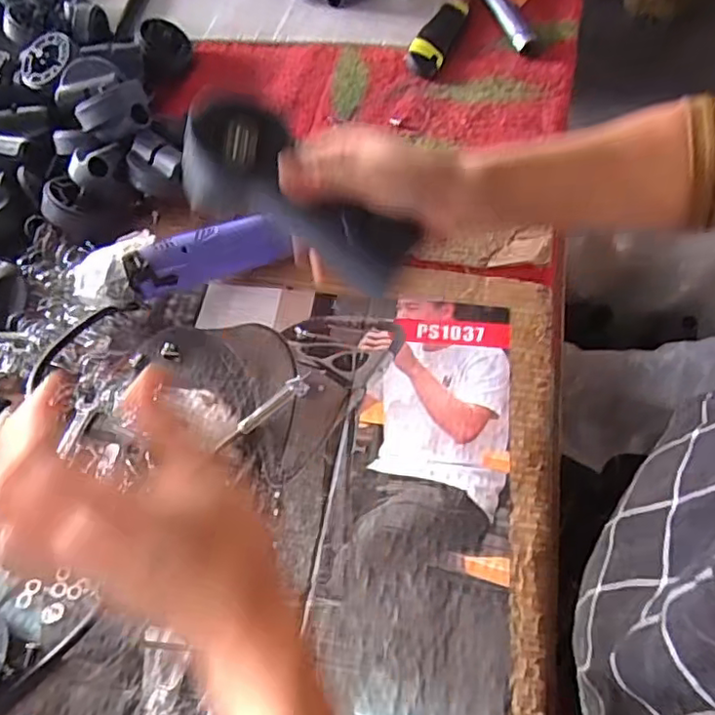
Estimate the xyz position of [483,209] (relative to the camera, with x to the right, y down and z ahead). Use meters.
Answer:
(0.079, -0.094, 0.385)

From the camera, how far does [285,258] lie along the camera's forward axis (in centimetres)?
50.9

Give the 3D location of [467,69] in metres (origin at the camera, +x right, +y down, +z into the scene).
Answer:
(0.125, -0.329, 0.690)

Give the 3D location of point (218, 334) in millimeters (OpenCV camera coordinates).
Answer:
(-113, -19, 489)

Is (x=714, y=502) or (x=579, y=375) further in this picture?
(x=579, y=375)

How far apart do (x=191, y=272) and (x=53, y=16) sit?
44.5 centimetres

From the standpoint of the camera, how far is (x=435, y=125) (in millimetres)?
634

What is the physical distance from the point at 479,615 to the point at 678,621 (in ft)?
0.58

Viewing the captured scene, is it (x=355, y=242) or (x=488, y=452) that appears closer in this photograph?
(x=355, y=242)

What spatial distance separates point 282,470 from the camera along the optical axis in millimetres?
430

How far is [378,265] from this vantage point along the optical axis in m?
0.40

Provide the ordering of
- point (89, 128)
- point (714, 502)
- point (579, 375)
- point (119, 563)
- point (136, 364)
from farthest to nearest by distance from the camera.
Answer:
point (579, 375) > point (89, 128) > point (136, 364) > point (714, 502) > point (119, 563)

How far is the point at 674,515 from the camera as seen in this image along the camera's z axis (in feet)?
0.91

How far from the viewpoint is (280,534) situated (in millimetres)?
406

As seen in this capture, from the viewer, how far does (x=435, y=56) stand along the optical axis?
675mm

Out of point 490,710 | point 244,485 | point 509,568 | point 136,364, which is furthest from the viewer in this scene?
point 136,364

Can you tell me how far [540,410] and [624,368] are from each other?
0.33 meters

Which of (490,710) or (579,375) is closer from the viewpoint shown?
(490,710)

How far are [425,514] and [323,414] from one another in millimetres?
104

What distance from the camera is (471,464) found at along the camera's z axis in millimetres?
421

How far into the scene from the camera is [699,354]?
2.283ft

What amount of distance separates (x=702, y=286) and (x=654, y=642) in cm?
85.1

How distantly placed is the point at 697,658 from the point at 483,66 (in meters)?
0.65
